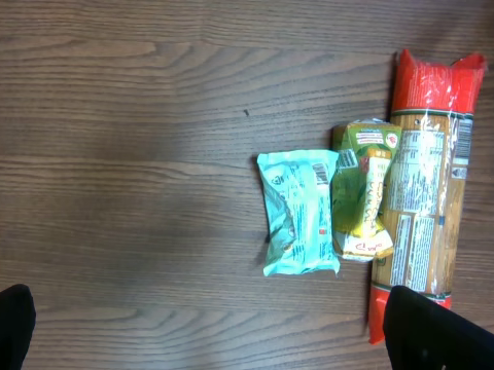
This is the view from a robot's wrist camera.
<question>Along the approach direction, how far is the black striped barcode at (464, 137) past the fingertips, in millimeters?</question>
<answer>243 mm more.</answer>
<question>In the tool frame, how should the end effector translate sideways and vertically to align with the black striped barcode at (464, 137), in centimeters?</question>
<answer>Go 25.6 cm to the right and 2.7 cm down.</answer>
